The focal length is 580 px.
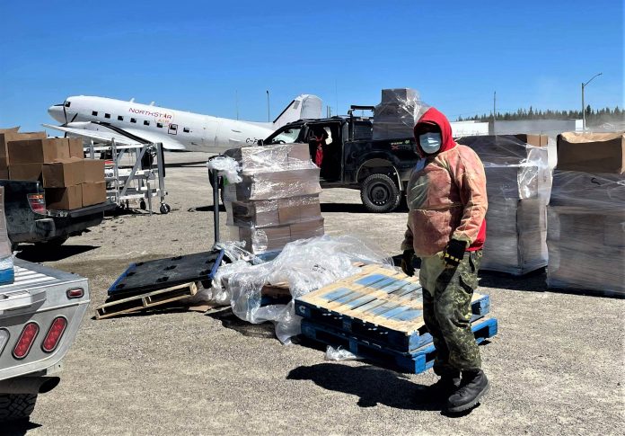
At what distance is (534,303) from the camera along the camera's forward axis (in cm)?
600

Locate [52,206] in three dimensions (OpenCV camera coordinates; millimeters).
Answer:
(-3891, -175, 8703)

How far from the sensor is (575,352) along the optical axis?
182 inches

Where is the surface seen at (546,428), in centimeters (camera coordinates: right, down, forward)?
(139, 125, 346)

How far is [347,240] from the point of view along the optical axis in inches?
257

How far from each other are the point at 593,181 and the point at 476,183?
3178 millimetres

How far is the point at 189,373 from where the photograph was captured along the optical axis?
454cm

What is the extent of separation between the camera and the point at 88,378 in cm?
453

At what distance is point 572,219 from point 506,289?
105 centimetres

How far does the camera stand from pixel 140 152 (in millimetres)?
13555

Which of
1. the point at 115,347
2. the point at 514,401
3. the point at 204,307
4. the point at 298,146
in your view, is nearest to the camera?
the point at 514,401

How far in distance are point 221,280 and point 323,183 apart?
24.6 feet

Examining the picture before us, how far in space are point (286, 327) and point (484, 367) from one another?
1.78 metres

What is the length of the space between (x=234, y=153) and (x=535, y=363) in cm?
453

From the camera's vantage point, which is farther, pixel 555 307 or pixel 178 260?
pixel 178 260

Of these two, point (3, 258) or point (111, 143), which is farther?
point (111, 143)

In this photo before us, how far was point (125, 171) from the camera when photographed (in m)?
14.1

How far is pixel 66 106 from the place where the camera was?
28.2 meters

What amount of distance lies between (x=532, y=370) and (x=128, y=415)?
290 cm

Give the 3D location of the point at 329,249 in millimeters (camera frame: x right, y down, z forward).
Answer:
(177, 334, 6188)

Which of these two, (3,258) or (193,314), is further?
(193,314)

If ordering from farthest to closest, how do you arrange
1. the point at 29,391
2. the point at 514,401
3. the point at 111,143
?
the point at 111,143, the point at 514,401, the point at 29,391

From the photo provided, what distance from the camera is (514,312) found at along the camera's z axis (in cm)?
573
